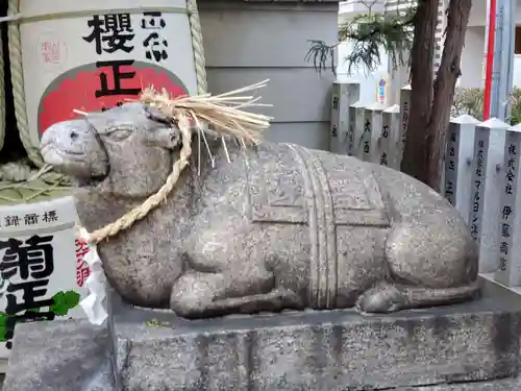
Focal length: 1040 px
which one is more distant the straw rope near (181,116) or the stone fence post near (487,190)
the stone fence post
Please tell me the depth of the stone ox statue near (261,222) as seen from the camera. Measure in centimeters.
roughly 256.0 cm
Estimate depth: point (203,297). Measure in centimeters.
roughly 252.8 cm
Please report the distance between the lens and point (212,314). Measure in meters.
roughly 2.561 m
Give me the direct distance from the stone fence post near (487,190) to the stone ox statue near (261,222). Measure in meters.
roughly 2.388 m
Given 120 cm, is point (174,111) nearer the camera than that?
nope
